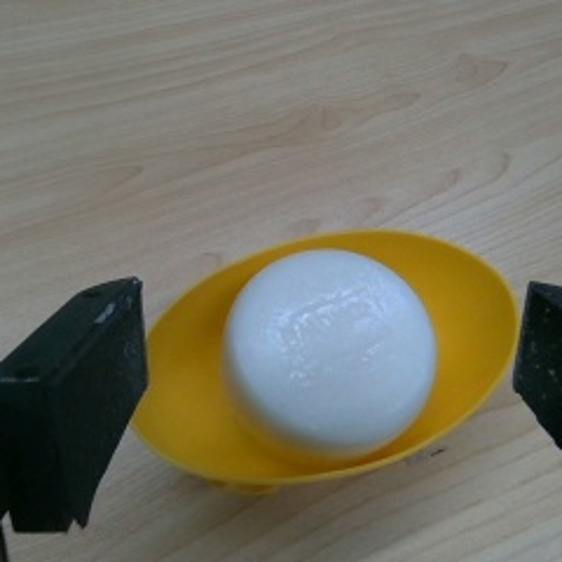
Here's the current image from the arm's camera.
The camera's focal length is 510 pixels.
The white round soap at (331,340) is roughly 6.1 centimetres across.
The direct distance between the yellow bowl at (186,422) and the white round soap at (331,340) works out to 5.2 centimetres.
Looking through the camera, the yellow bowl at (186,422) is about 15.8 centimetres away.
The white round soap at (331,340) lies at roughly 14.7 centimetres from the camera.
